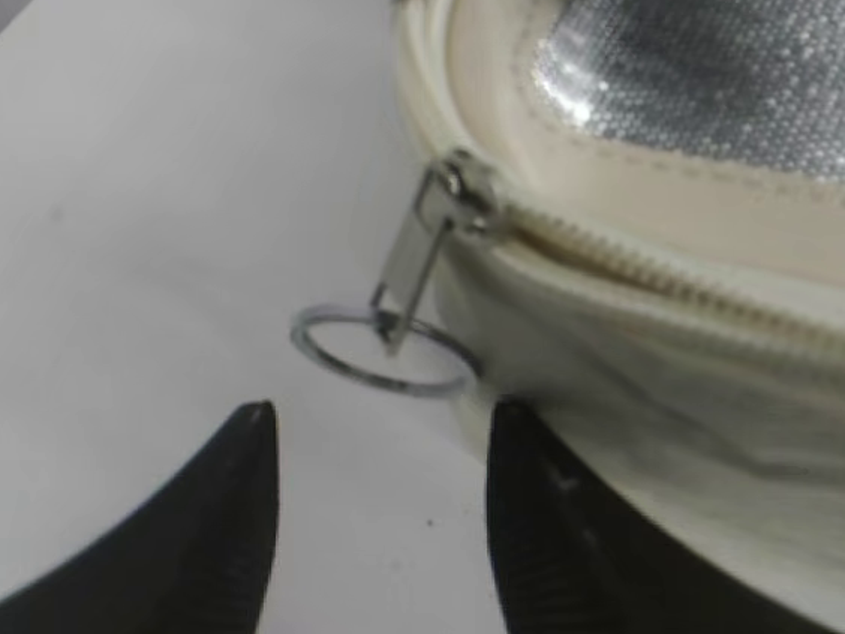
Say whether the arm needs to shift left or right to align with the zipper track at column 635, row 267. It's right for the zipper track at column 635, row 267.
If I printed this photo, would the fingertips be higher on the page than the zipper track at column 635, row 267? No.
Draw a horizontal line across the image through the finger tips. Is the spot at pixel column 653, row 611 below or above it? In the image, the spot at pixel column 653, row 611 is below the finger tips.
